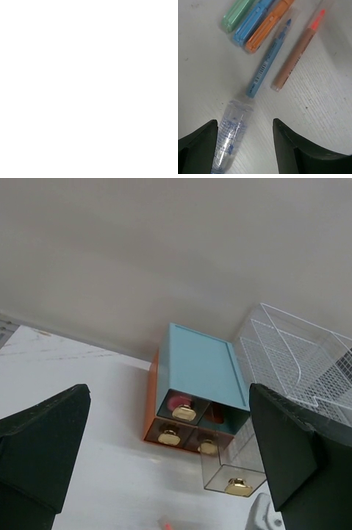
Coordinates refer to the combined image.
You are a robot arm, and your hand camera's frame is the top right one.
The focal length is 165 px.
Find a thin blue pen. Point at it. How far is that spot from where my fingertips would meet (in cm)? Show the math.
Where the fingertips would meet: at (245, 122), depth ≈ 14.9 cm
Thin blue pen: at (268, 62), depth ≈ 19.1 cm
Forward = object depth - fingertip depth = 19.1 - 14.9 = 4.2 cm
Right of the fingertips ≈ 2.6 cm
Down from the fingertips ≈ -6.4 cm
Straight-line distance = √(forward² + right² + down²) = √(4.2² + 2.6² + (-6.4)²) = 8.1 cm
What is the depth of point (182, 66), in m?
0.206
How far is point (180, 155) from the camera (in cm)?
7.3
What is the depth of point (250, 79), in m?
0.205
